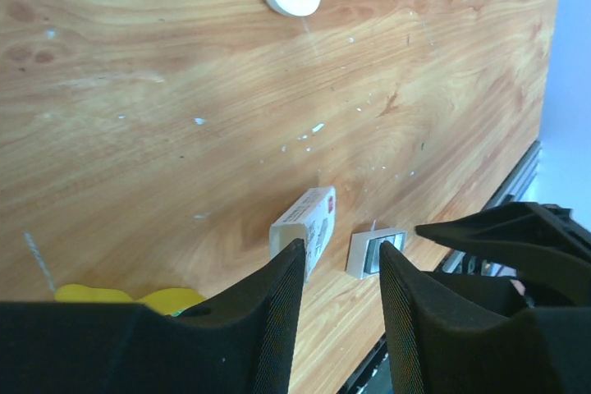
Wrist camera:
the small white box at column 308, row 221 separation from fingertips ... 1.9 cm
